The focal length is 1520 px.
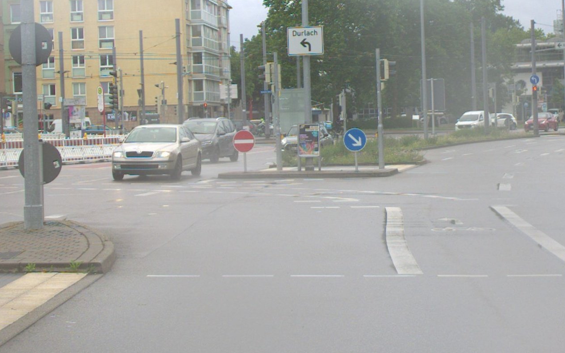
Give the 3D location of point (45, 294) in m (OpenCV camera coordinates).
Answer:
(-2.07, 1.03, 13.32)

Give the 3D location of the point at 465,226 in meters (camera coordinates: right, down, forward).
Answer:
(2.57, 0.70, 21.48)

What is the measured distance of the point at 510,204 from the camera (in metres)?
26.5

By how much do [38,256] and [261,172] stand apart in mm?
23614

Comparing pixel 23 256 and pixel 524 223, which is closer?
pixel 23 256

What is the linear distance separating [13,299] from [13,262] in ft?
8.10

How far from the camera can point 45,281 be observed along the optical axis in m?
14.5

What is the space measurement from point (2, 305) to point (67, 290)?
1.18 meters

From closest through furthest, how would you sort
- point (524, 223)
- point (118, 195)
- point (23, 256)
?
point (23, 256) → point (524, 223) → point (118, 195)

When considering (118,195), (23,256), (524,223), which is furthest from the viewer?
(118,195)

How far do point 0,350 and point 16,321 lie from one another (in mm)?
1470

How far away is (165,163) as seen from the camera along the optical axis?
130 ft

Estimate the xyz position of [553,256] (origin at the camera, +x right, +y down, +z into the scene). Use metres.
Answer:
(3.03, 0.89, 17.10)

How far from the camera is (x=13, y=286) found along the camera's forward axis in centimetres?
1404

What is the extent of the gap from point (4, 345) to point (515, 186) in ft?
76.1

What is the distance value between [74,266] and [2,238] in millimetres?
3686

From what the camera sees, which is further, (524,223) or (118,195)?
(118,195)

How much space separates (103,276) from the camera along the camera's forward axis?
14964 mm

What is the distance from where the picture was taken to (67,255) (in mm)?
15920

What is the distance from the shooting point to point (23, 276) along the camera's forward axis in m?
15.0

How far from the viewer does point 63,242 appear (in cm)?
1786

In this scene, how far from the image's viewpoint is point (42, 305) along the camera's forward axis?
12.6m
